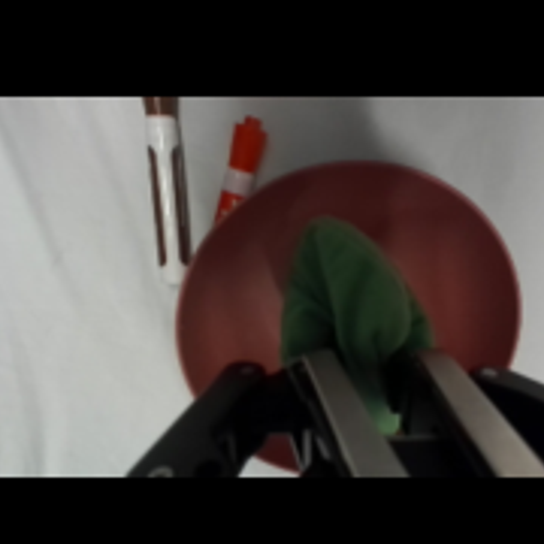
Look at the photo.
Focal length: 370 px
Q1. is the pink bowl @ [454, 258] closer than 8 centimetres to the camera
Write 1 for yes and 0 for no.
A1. 0

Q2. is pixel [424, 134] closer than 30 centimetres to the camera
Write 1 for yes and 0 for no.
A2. 1

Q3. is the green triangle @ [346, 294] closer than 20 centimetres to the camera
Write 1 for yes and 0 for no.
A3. 1

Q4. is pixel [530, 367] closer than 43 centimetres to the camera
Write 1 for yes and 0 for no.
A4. 1

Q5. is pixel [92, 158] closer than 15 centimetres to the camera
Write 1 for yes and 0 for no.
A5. 0

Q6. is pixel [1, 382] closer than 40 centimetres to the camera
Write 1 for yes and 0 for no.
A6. 1

